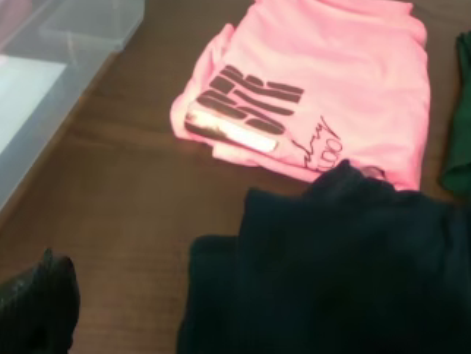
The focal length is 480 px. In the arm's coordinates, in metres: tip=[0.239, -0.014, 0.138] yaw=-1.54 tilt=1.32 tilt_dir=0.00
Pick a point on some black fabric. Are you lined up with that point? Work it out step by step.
Black fabric: pixel (366, 291)
Going straight down, the gripper lands: below the picture
Error right in the picture ≈ 0.045 m
Error up in the picture ≈ 0.083 m
Picture right, in the arm's axes = (cos(yaw), sin(yaw)) = (cos(-1.54), sin(-1.54)) = (0.031, -1.000)
Picture up, in the arm's axes = (-sin(yaw), cos(yaw)) = (1.000, 0.031)
Move = error right × picture right + error up × picture up = 0.045 × (0.031, -1.000) + 0.083 × (1.000, 0.031) = (0.084, -0.042) m
New position = tip + move = (0.239, -0.014) + (0.084, -0.042) = (0.323, -0.056) m
Distance to move = √(0.084² + (-0.042)²) = 0.094 m
Lined up (within 0.02 m)? 0.094 ≥ 0.02, so no
